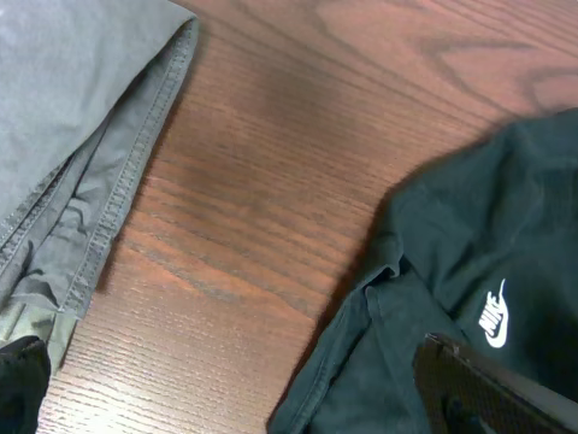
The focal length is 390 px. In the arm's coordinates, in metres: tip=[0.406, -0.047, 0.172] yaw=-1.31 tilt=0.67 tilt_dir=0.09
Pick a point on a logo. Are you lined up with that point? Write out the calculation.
Logo: at (493, 321)
Spot straight below the gripper: (195, 318)
Gap right in the image ≈ 0.219 m
Gap up in the image ≈ -0.001 m
Image right, in the arm's axes = (cos(yaw), sin(yaw)) = (cos(-1.31), sin(-1.31)) = (0.258, -0.966)
Image up, in the arm's axes = (-sin(yaw), cos(yaw)) = (0.966, 0.258)
Move = gap right * image right + gap up * image up = 0.219 * (0.258, -0.966) + (-0.001) * (0.966, 0.258) = (0.056, -0.212) m
New position = tip + move = (0.406, -0.047) + (0.056, -0.212) = (0.462, -0.259) m
Distance to move = sqrt(0.056^2 + (-0.212)^2) = 0.219 m
Lined up (within 0.02 m)? 0.219 >= 0.02, so no
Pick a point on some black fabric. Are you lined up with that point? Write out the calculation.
Black fabric: at (499, 222)
Spot straight below the gripper: (195, 318)
Gap right in the image ≈ 0.228 m
Gap up in the image ≈ 0.073 m
Image right, in the arm's axes = (cos(yaw), sin(yaw)) = (cos(-1.31), sin(-1.31)) = (0.258, -0.966)
Image up, in the arm's axes = (-sin(yaw), cos(yaw)) = (0.966, 0.258)
Move = gap right * image right + gap up * image up = 0.228 * (0.258, -0.966) + 0.073 * (0.966, 0.258) = (0.129, -0.201) m
New position = tip + move = (0.406, -0.047) + (0.129, -0.201) = (0.535, -0.248) m
Distance to move = sqrt(0.129^2 + (-0.201)^2) = 0.239 m
Lined up (within 0.02 m)? 0.239 >= 0.02, so no
